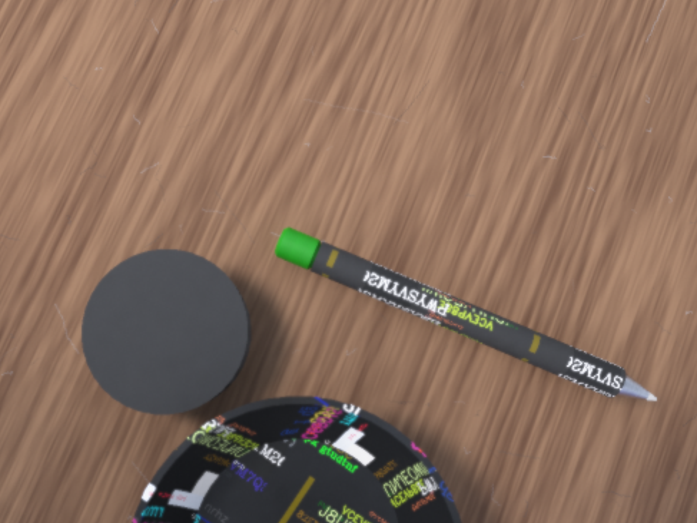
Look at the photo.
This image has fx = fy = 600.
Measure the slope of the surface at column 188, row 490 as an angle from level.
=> 57°
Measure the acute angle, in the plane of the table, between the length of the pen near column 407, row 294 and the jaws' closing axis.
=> 25°
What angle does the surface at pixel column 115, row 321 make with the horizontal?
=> 0°
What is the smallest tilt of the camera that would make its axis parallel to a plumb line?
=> 11°
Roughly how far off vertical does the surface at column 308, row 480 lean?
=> 90°
